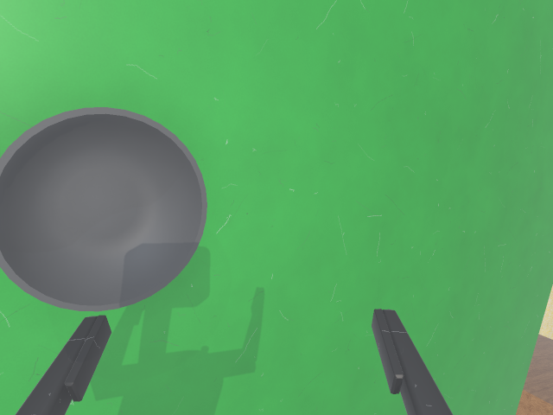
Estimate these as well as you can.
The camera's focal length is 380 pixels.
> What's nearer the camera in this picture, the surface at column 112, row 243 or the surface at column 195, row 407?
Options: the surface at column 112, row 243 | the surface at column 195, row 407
the surface at column 112, row 243
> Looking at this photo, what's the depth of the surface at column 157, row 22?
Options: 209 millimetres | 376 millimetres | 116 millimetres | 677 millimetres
209 millimetres
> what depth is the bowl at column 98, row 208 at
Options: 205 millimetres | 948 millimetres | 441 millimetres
205 millimetres
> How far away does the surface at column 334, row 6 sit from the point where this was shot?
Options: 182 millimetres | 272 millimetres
272 millimetres
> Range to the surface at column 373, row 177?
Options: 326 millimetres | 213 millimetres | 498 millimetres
326 millimetres
